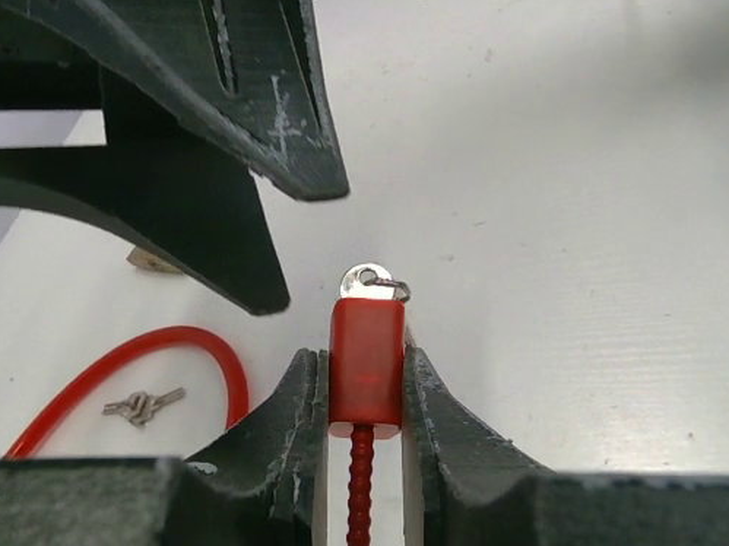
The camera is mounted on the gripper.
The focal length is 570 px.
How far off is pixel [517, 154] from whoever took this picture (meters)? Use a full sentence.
Looking through the camera, pixel [517, 154] is about 0.378 m away.
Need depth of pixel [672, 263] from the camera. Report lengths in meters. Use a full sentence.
The z-distance from the camera to pixel [672, 263] is 0.288 m.
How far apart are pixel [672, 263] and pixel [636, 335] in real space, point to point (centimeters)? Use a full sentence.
The vector from pixel [672, 263] to pixel [636, 335] has a length of 4.5 cm.
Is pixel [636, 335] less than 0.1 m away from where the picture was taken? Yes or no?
No.
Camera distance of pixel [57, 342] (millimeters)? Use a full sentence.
The range from the camera to pixel [57, 342] is 468 mm.
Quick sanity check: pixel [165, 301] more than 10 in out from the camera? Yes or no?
Yes.
